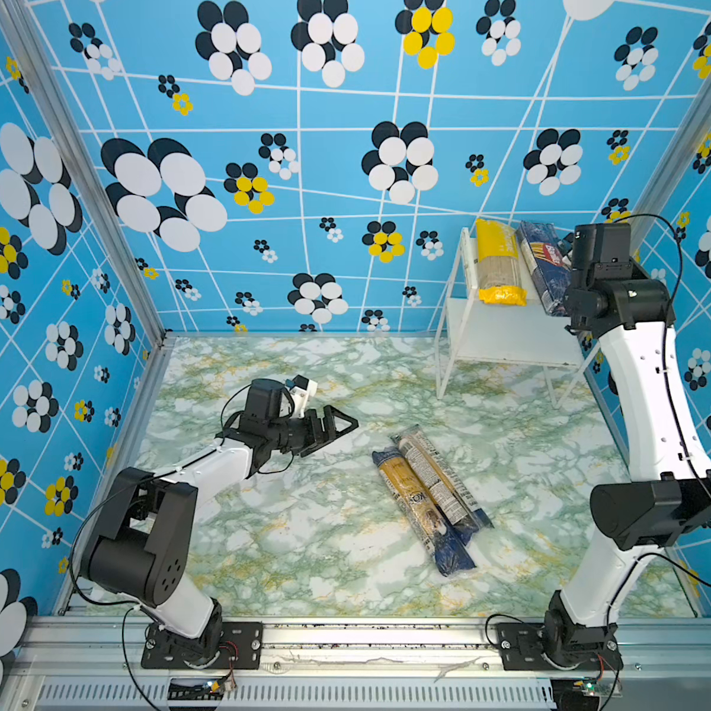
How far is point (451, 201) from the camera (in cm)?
97.2
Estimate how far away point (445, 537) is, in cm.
83.5
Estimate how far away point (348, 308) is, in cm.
121.5
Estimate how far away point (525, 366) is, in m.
1.150
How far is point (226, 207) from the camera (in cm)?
98.1
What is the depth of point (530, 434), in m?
1.023
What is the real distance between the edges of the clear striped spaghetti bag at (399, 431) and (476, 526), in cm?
25.1
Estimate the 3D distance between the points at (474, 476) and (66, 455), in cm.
85.0
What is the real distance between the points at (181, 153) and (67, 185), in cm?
23.4
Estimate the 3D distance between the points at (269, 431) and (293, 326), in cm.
53.7
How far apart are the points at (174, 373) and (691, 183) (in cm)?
121.5
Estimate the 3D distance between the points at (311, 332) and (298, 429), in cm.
52.2
